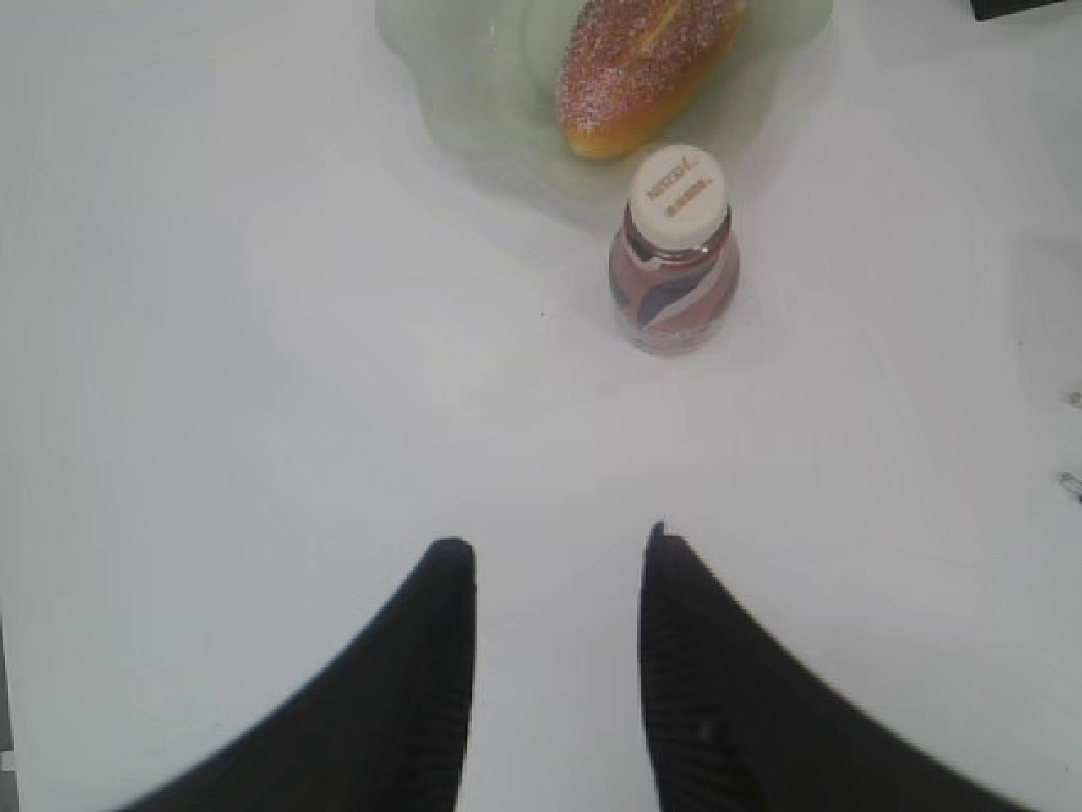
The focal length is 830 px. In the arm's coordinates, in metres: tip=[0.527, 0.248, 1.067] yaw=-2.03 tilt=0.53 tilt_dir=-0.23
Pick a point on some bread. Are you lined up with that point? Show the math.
Bread: at (639, 58)
Where the gripper would land: (626, 526)
Error right in the image ≈ 0.010 m
Error up in the image ≈ 0.215 m
Image right, in the arm's axes = (cos(yaw), sin(yaw)) = (cos(-2.03), sin(-2.03)) = (-0.443, -0.896)
Image up, in the arm's axes = (-sin(yaw), cos(yaw)) = (0.896, -0.443)
Move = error right × image right + error up × image up = 0.010 × (-0.443, -0.896) + 0.215 × (0.896, -0.443) = (0.188, -0.104) m
Target = tip + move = (0.527, 0.248) + (0.188, -0.104) = (0.715, 0.144) m
Distance to move = √(0.188² + (-0.104)²) = 0.215 m
Lined up (within 0.02 m)? 0.215 ≥ 0.02, so no
